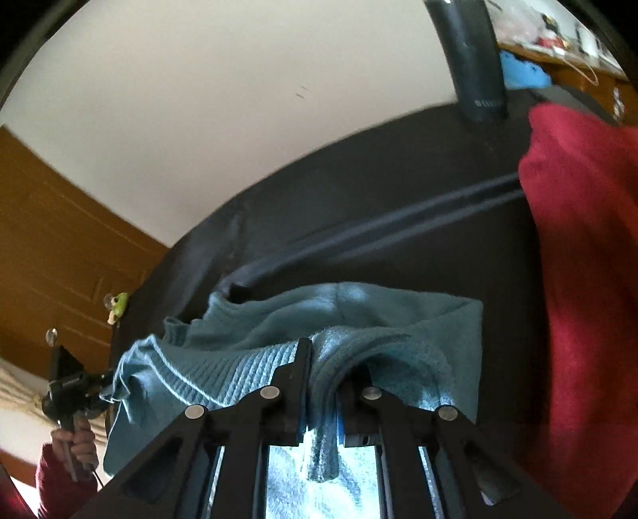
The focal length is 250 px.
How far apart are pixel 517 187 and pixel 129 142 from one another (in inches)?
56.39

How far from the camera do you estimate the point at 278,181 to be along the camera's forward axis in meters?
0.309

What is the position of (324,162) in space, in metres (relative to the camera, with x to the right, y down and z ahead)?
(0.006, -0.143, 0.278)

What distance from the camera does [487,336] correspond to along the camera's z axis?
12.3 cm

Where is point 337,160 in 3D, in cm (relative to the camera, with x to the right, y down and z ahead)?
(2.1, -14.0, 26.8)

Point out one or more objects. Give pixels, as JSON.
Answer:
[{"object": "dark cylindrical flask", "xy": [475, 68]}, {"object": "red knitted garment", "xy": [578, 280]}]

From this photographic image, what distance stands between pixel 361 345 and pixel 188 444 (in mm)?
75

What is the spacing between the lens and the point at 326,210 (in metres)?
0.243

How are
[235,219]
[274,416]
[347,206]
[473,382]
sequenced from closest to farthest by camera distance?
[274,416], [473,382], [347,206], [235,219]

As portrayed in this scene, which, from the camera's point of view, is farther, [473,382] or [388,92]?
[388,92]

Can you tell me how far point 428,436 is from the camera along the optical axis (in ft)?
0.202

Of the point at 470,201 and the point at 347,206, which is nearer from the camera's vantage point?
the point at 470,201

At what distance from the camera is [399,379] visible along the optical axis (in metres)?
0.106

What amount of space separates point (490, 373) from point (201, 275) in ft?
1.125

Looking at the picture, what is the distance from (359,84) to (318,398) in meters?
1.278

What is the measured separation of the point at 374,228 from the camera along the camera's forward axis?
20.5cm

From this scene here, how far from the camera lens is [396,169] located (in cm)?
22.1

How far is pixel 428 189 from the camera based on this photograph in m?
0.193
